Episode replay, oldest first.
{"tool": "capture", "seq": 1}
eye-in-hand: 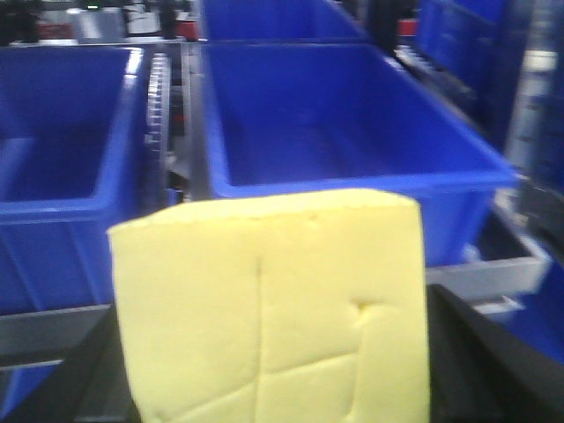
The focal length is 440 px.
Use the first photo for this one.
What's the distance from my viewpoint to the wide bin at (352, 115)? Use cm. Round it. 98
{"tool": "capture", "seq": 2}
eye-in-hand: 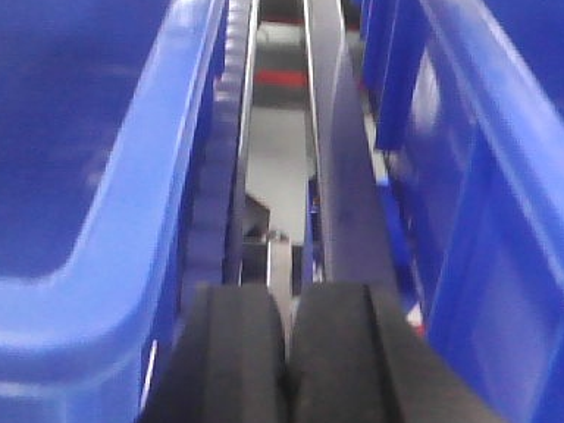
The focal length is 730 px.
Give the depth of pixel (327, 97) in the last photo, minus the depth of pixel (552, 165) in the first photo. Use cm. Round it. -19
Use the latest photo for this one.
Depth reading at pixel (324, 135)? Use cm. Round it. 53
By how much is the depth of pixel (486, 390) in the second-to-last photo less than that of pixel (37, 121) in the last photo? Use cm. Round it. 43
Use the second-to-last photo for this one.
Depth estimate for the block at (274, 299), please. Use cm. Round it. 8
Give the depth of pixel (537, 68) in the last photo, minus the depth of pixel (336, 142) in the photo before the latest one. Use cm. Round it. -32
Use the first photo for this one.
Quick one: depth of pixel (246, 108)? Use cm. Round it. 92
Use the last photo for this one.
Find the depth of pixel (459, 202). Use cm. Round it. 30
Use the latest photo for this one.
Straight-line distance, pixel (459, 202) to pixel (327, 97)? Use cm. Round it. 28
